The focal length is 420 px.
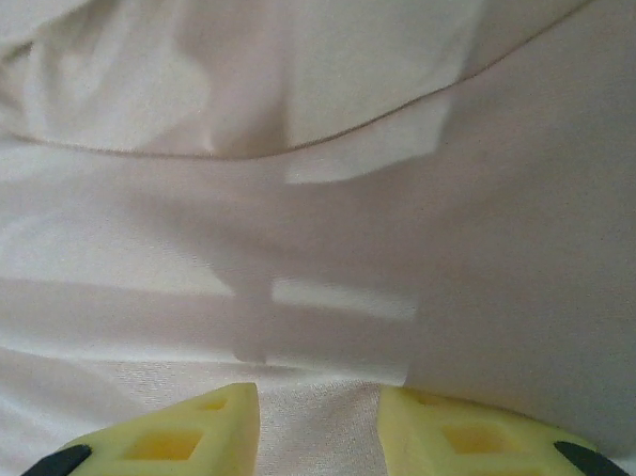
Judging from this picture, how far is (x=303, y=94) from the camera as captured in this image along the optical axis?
87 millimetres

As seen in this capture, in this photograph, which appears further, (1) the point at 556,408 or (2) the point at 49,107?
(2) the point at 49,107

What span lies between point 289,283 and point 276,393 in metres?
0.030

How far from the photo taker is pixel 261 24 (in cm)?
8.7

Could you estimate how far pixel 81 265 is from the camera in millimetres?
124

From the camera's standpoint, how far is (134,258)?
0.114 meters

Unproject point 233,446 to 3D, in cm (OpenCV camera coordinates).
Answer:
(-1.4, 3.6, 7.1)

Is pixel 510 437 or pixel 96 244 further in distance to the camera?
pixel 96 244

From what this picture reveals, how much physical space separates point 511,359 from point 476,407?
0.49 inches

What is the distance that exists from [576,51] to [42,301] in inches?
6.15

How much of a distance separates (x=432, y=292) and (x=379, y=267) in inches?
0.46

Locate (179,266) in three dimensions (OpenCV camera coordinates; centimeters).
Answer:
(-3.6, 0.7, 10.9)

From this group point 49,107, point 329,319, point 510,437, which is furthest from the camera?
point 49,107

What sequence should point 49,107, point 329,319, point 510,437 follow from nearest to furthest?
point 510,437 → point 329,319 → point 49,107

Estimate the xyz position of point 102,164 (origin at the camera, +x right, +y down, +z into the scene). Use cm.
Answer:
(-5.9, -2.0, 11.3)

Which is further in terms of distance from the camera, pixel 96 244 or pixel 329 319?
pixel 96 244

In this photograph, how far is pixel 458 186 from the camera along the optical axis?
0.257 feet

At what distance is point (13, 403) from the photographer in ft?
0.501

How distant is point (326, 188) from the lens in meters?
0.089

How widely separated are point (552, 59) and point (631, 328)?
0.158ft

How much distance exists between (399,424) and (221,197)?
0.063m

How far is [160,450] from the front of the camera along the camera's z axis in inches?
2.86

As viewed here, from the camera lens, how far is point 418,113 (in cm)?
7.9
